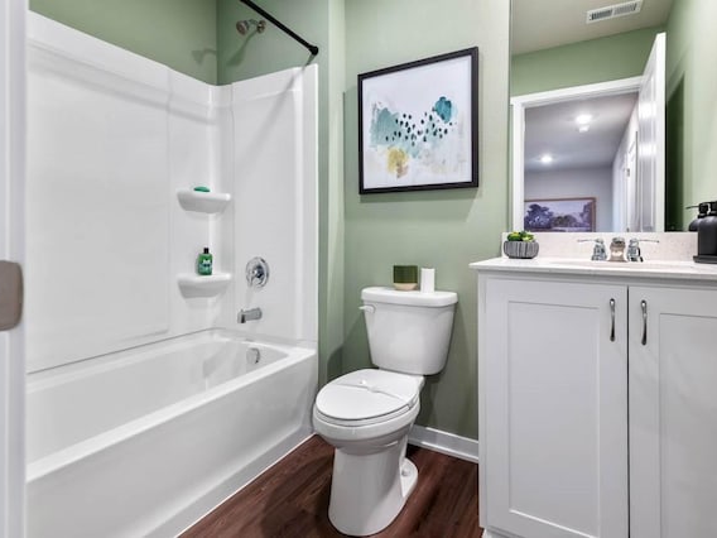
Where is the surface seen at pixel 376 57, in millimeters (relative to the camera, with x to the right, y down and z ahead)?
(100, -1152, 2219)

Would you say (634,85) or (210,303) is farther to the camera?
(210,303)

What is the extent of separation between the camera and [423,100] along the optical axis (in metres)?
2.08

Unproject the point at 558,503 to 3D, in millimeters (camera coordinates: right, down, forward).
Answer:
(660, 772, 1345)

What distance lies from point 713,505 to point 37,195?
2630mm

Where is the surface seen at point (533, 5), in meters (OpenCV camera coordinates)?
(0.80, -1.20, 1.86)

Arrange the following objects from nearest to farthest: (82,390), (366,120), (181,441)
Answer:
1. (181,441)
2. (82,390)
3. (366,120)

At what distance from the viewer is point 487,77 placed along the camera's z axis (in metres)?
1.93

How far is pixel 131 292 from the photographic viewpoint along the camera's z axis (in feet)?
6.97

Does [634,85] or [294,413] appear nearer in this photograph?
[634,85]

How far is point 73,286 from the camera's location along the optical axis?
73.9 inches

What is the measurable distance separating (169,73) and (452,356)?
2169 millimetres

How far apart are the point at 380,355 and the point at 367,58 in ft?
5.27

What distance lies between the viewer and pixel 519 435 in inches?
55.1

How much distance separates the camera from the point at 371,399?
1.58m

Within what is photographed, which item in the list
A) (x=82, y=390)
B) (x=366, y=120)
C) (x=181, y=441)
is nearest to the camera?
(x=181, y=441)

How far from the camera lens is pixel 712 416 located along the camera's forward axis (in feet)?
3.77

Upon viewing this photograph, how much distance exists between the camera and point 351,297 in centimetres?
235

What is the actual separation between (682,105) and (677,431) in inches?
48.7

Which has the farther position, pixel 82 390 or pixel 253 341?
pixel 253 341

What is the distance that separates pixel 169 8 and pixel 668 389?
2.93 metres

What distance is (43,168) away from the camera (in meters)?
1.74

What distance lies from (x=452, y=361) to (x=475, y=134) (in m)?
1.12
